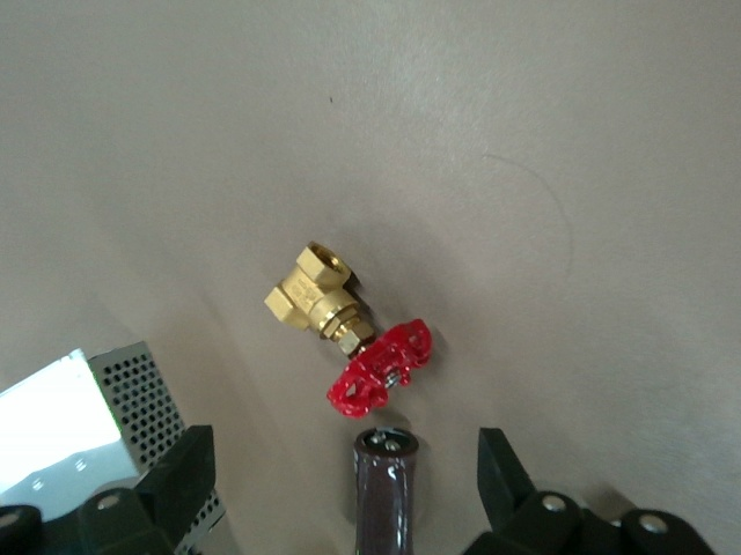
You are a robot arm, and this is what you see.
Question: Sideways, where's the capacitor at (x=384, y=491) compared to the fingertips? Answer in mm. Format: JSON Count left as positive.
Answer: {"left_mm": -15}

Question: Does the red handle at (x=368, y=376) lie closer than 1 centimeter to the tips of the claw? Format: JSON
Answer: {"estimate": false}

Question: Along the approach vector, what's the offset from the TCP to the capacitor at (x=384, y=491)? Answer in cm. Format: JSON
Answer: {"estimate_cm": 3.3}

